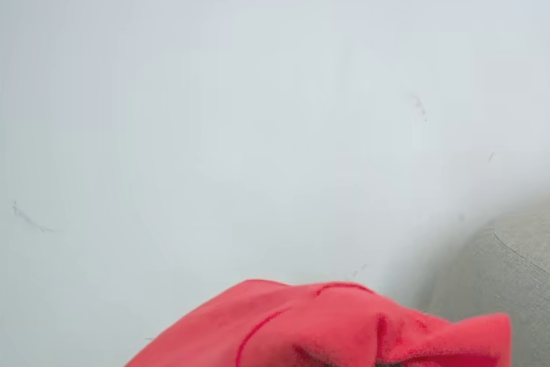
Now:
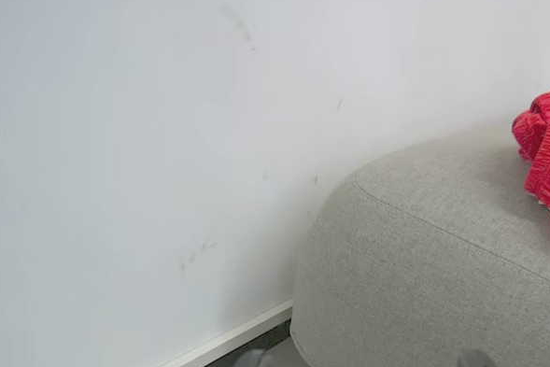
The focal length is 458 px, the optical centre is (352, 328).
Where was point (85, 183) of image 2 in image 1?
[294, 219]
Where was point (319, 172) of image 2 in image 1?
[466, 210]
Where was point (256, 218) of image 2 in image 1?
[407, 246]
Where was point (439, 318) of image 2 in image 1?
[543, 352]
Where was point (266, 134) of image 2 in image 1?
[425, 182]
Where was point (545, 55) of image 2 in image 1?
out of view
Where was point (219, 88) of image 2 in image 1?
[395, 151]
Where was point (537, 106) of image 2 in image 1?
out of view
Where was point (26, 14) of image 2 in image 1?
[278, 114]
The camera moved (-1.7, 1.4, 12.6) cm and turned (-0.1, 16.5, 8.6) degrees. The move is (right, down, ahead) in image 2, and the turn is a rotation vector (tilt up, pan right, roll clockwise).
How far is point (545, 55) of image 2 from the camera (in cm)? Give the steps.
Match in image 1: out of view, so can't triangulate
Depth by eye ≈ 98.9 cm
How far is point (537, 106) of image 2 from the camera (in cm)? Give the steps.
Match in image 1: out of view, so can't triangulate
Depth by eye ≈ 40.8 cm
